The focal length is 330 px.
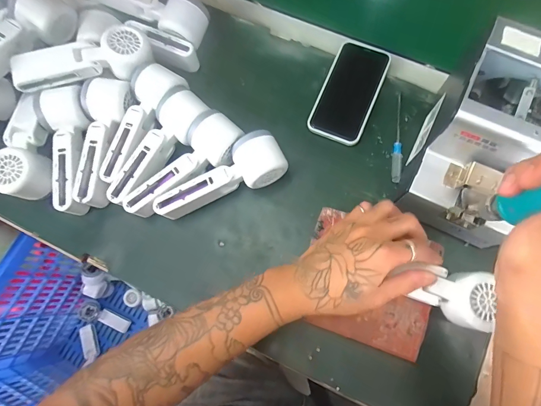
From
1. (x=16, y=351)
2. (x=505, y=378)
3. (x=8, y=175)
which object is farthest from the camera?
(x=16, y=351)

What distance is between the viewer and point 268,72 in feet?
1.57

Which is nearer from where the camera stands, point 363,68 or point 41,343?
point 363,68

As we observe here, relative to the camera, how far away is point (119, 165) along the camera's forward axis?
0.42 m

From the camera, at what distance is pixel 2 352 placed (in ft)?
2.94

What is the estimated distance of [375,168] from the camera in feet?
1.42

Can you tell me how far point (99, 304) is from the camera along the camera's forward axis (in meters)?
1.12

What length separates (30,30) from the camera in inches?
17.32

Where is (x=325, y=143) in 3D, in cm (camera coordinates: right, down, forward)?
(7.6, -8.0, 44.0)

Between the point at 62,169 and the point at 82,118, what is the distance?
69mm

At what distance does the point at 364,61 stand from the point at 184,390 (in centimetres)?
45.1

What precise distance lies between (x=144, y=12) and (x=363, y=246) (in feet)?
1.42

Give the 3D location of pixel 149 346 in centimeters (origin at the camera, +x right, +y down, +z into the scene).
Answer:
(-11.1, 13.4, 31.4)

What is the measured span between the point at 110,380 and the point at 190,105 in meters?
0.31

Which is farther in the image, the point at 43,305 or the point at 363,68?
the point at 43,305

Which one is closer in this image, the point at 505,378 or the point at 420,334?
the point at 505,378

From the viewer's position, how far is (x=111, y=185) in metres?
0.41

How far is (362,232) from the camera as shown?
1.025 feet

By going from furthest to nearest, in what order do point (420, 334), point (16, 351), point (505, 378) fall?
point (16, 351) > point (420, 334) > point (505, 378)

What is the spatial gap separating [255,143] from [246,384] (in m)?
0.37

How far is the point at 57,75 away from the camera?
1.436ft

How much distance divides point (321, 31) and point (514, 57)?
0.865 feet

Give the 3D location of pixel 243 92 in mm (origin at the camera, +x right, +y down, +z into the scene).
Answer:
(-37, -158, 476)
